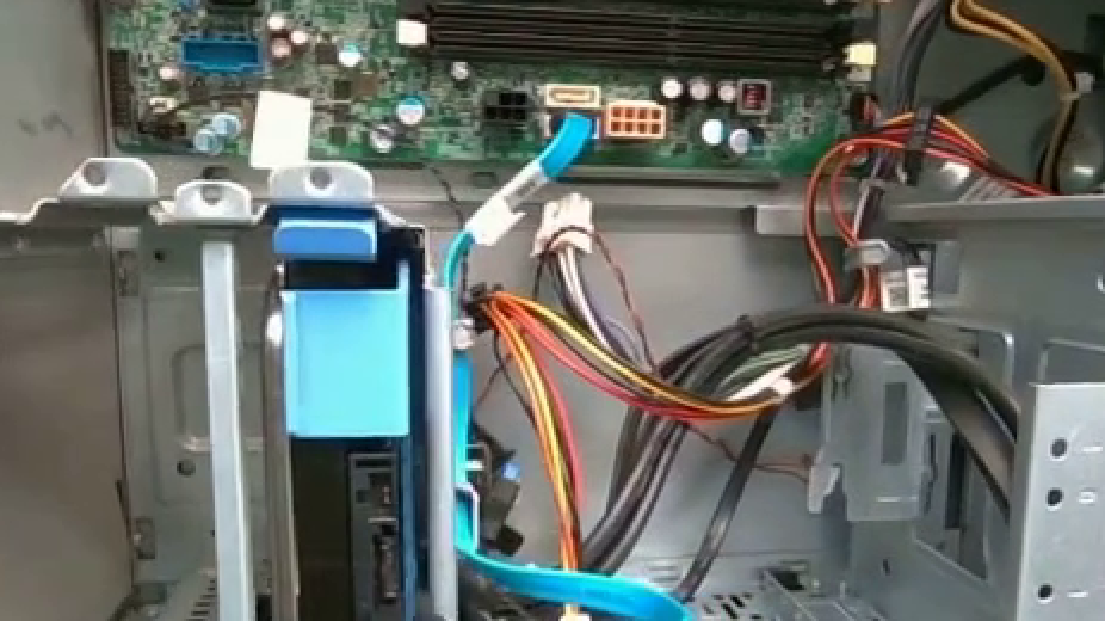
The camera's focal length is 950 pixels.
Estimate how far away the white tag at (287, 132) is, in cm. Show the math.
Real span ≈ 1.4 cm
Opposite edges: (253, 128), (310, 136)
Span in the image = √((310 − 253)² + (136 − 128)²) = 58 px
Depth = focal length × real span / span in the image = 950 × 1.4 / 58 = 22.9 cm
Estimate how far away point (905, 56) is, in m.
0.311
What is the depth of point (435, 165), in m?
0.306
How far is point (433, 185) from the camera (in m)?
0.310
